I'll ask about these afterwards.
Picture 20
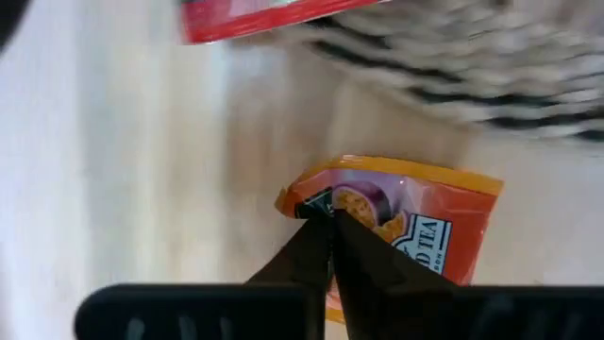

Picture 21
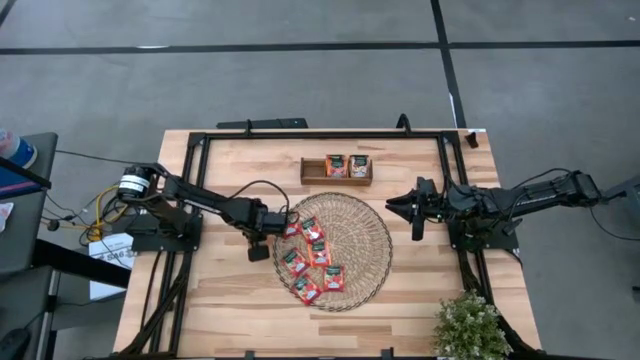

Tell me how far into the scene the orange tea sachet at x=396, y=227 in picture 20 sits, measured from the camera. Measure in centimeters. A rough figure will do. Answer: I'd say 10 centimeters.
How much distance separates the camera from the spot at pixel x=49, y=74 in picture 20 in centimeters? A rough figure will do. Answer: The spot at pixel x=49, y=74 in picture 20 sits about 10 centimeters away.
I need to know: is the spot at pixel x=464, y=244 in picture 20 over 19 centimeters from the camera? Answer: no
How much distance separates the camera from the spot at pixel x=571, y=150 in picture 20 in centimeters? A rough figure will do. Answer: I'd estimate 9 centimeters.
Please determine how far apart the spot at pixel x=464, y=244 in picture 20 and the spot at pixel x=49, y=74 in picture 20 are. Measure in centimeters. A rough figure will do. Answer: About 14 centimeters.
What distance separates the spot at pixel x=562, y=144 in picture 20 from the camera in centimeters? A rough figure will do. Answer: It's 9 centimeters away.
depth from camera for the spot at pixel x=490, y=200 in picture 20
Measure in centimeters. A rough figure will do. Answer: It's about 9 centimeters away.
